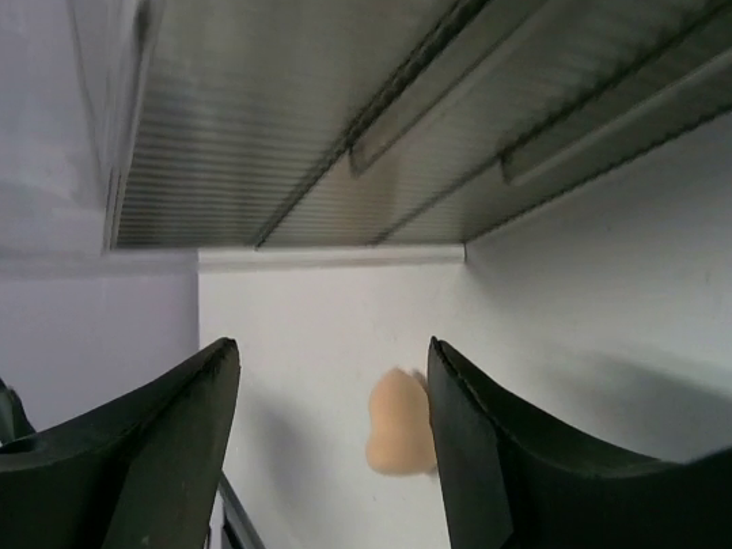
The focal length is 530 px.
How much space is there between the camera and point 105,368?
799 millimetres

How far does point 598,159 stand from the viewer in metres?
0.181

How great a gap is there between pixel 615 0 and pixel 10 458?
127 mm

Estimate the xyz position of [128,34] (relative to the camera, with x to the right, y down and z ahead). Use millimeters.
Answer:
(-37, -37, 82)

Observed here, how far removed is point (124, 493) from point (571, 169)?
6.61 inches

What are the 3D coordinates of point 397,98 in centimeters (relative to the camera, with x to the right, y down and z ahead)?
(0.7, -4.1, 12.5)

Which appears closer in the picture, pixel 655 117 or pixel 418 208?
pixel 655 117

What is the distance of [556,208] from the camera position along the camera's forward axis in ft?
0.694

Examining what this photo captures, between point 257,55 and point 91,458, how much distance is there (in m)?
0.072

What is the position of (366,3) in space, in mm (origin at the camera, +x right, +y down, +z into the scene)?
(0, -46, 91)

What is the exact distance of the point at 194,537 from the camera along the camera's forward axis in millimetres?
106

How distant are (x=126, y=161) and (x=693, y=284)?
166mm

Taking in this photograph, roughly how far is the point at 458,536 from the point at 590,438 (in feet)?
0.129

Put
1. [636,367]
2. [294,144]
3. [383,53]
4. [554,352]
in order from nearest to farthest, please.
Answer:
1. [383,53]
2. [294,144]
3. [636,367]
4. [554,352]

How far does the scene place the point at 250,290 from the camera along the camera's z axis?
0.577 meters

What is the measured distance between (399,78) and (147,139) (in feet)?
0.187

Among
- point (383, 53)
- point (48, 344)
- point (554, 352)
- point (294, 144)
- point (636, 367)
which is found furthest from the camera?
point (48, 344)

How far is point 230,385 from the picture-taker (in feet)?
0.446

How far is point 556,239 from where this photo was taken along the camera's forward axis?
21.2cm

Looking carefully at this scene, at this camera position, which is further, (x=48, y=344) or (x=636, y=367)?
(x=48, y=344)

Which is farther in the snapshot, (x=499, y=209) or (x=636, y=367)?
(x=499, y=209)

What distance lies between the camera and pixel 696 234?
16.4cm

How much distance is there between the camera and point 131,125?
0.356 feet
